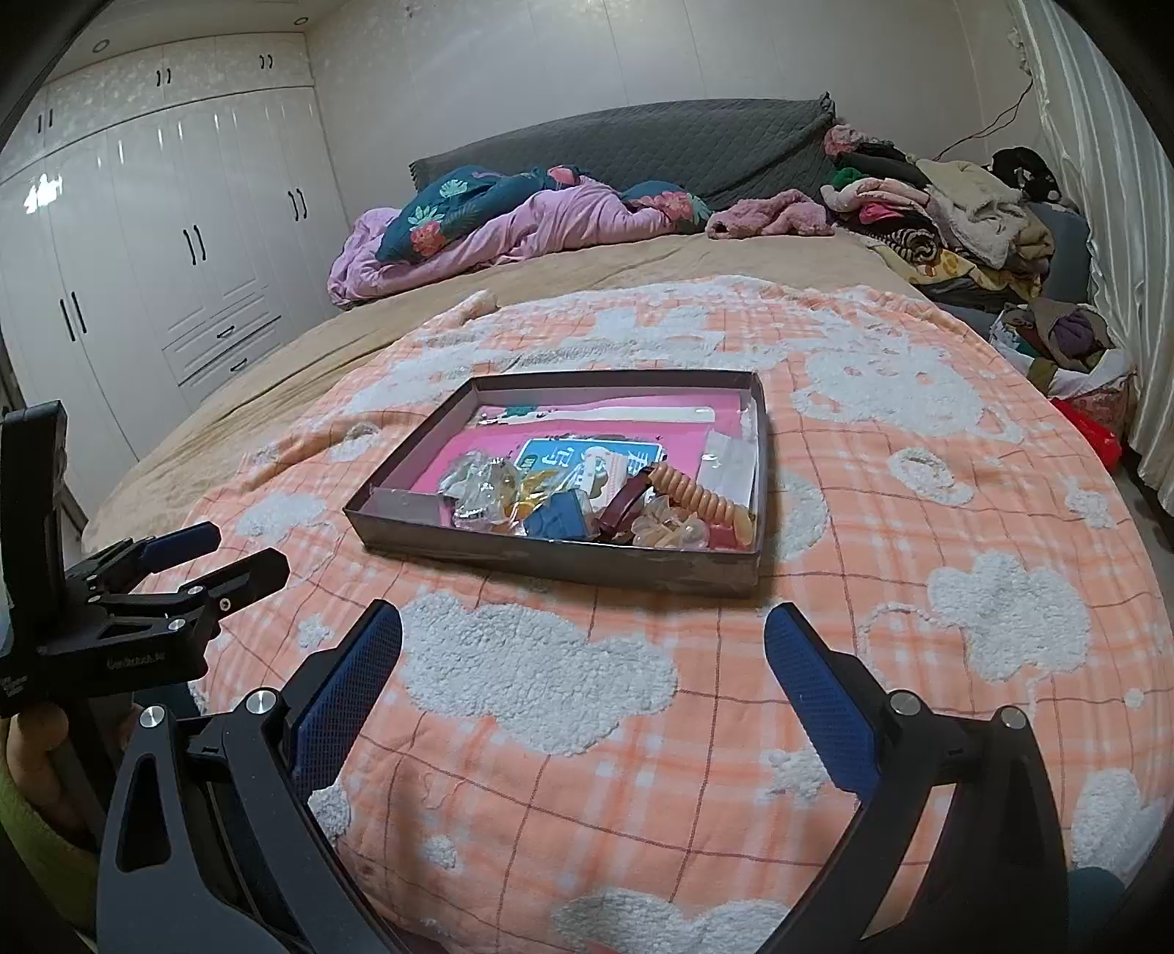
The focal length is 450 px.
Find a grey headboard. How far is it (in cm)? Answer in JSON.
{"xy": [661, 147], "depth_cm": 159.0}
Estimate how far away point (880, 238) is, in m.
1.15
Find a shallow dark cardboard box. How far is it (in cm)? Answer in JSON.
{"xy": [549, 562], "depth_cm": 27.1}
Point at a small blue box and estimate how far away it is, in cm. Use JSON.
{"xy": [560, 518], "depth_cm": 26.7}
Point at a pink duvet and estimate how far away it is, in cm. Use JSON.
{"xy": [513, 228], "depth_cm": 141.0}
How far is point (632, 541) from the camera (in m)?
0.28
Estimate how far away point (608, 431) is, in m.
0.41
